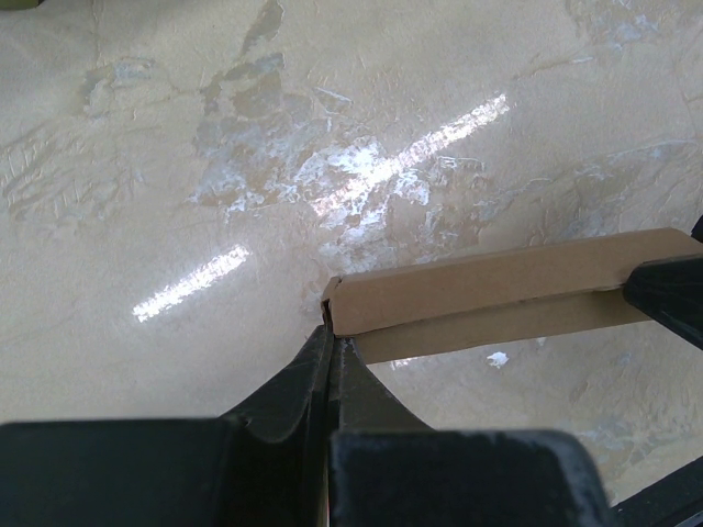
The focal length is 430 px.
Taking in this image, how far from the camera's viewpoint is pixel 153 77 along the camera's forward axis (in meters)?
0.228

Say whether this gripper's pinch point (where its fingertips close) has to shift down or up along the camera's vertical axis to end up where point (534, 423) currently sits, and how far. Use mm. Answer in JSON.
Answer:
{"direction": "down", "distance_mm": 63}

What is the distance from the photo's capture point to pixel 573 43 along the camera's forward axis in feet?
0.752

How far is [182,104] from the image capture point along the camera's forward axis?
22.9 cm

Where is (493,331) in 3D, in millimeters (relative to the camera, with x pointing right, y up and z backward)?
(47, -22, -150)

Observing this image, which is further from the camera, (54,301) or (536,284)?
(54,301)

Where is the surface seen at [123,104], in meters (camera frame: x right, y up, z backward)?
(-0.127, 0.088, -0.229)

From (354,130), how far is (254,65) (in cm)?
6.4

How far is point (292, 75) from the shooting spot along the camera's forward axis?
0.751ft

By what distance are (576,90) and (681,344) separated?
15.2 centimetres

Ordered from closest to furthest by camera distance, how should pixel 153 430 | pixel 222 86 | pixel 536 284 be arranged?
pixel 153 430, pixel 536 284, pixel 222 86

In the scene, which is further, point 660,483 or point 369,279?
point 660,483

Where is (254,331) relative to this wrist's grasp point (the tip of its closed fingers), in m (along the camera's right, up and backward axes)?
(-0.049, -0.011, -0.086)

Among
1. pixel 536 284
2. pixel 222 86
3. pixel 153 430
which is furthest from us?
pixel 222 86

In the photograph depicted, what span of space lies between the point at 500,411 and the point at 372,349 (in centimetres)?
12.5

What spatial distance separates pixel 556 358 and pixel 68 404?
0.272m

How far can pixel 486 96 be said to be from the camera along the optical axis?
0.230 m

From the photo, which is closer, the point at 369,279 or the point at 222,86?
the point at 369,279

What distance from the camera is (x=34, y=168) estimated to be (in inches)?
9.05

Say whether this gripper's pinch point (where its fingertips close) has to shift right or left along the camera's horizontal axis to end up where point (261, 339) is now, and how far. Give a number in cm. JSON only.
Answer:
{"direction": "left", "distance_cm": 4.5}

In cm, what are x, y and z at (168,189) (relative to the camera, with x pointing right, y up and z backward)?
(-10.3, 4.2, -23.1)

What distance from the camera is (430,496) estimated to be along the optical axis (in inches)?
1.19

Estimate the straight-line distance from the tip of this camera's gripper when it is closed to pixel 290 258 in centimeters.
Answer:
9.4

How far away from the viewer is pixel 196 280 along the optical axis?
9.17 inches

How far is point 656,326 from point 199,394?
25.7cm

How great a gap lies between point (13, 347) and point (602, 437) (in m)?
0.332

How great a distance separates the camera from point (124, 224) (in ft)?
0.759
